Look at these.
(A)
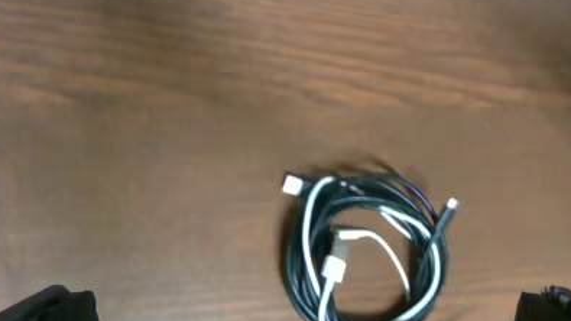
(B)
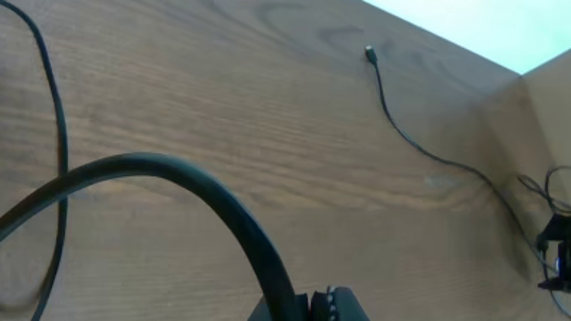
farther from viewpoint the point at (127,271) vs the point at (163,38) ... The point at (163,38).
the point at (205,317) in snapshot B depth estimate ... 15 in.
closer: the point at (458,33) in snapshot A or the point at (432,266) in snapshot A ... The point at (432,266) in snapshot A.
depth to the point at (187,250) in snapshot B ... 16 in.
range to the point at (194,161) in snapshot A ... 14 in.
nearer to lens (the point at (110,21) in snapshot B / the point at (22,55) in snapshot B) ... The point at (22,55) in snapshot B.
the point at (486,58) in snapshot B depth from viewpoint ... 40 in.
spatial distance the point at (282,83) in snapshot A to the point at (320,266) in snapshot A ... 6 in.
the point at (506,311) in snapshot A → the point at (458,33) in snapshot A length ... 10 in.
